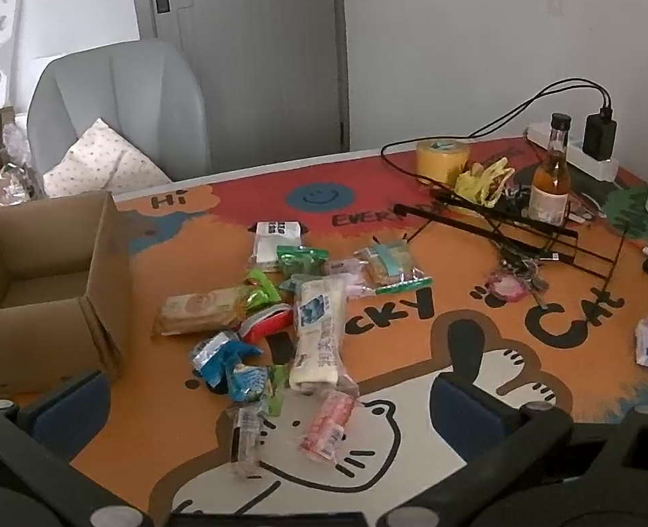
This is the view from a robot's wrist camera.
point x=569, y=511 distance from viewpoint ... 2.2 inches
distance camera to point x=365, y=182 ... 29.0 inches
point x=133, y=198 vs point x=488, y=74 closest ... point x=133, y=198
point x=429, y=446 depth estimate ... 14.1 inches
